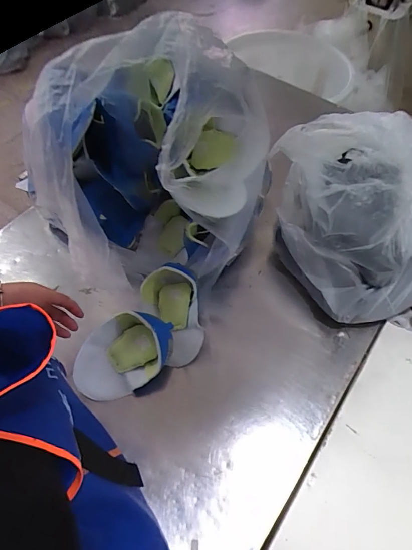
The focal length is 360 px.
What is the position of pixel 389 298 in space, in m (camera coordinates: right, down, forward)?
(0.339, 0.044, 0.673)

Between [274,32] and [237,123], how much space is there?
1216 mm

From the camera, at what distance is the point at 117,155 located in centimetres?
68.4

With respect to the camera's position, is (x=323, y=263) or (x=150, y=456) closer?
(x=150, y=456)

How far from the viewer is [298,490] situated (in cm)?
58.3

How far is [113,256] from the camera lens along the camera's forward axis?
2.366 feet

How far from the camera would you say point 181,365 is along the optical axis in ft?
2.26

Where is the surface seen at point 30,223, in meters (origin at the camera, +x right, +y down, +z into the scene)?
(-0.419, -0.123, 0.872)

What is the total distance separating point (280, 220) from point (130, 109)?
34.7 centimetres

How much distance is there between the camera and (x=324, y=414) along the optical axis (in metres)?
0.64

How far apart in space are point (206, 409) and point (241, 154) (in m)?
0.46

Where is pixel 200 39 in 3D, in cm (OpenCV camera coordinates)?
(-0.9, -37.4, 58.0)

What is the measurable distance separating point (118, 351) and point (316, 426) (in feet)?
1.23

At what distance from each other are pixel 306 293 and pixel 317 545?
43.1 cm

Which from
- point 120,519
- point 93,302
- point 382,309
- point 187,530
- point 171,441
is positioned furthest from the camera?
point 93,302

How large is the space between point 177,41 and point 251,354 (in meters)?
0.57

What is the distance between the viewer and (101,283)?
0.57 metres

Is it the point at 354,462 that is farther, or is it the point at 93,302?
the point at 93,302

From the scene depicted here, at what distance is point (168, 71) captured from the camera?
27.87 inches

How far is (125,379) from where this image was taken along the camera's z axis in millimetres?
666

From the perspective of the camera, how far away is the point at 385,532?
562 mm

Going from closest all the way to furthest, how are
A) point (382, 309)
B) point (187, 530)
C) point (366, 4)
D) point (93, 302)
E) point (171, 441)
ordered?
point (187, 530) → point (171, 441) → point (382, 309) → point (93, 302) → point (366, 4)

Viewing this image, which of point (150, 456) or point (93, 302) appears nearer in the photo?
point (150, 456)
